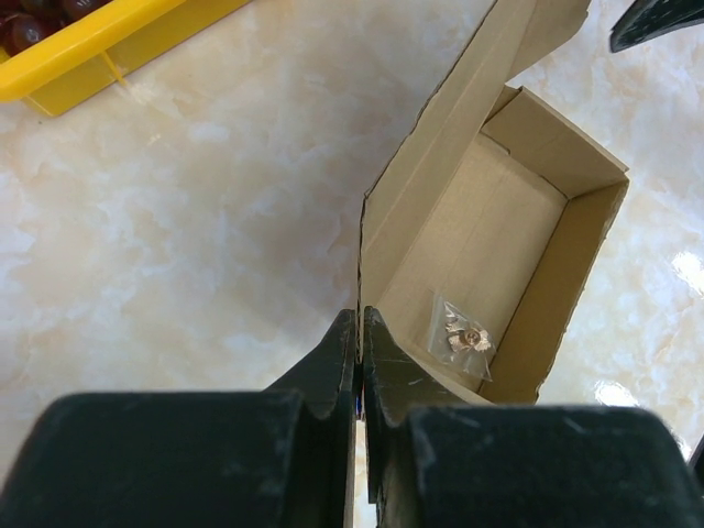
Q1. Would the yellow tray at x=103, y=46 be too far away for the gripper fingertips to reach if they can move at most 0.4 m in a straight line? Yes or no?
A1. No.

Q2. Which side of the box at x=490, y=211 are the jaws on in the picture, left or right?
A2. Left.

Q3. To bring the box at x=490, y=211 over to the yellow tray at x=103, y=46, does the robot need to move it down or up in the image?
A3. Up.

